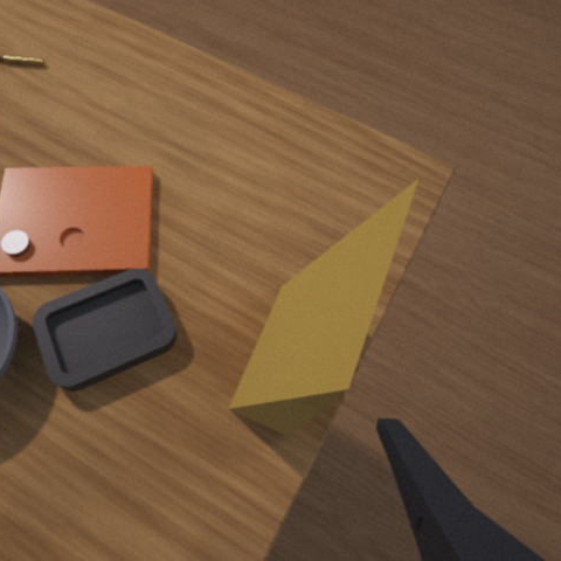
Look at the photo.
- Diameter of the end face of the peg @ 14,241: 2.0 centimetres
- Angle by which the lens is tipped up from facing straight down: 26 degrees
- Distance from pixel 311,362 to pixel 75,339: 19.3 centimetres
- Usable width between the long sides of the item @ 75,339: 5.0 centimetres
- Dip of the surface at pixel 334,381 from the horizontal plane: 75 degrees
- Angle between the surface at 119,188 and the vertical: 90 degrees
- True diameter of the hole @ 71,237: 2.0 centimetres
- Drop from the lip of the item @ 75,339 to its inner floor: 0.8 centimetres
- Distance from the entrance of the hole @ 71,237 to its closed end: 0.4 centimetres
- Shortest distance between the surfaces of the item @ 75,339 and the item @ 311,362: 5.6 centimetres
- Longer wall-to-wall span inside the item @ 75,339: 7.6 centimetres
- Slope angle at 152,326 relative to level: 0 degrees
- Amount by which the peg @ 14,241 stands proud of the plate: 0.6 centimetres
